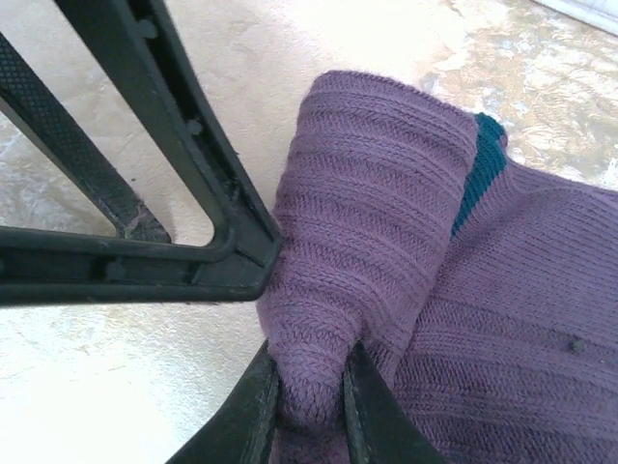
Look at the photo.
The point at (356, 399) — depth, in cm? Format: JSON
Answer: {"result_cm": 6.4}
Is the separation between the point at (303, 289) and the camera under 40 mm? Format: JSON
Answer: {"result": false}
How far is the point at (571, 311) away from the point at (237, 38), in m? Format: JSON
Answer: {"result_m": 0.157}
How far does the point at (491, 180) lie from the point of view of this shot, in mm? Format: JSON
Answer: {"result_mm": 121}
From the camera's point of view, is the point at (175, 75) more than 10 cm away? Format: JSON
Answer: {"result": false}
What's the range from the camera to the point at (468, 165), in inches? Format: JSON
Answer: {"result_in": 3.8}
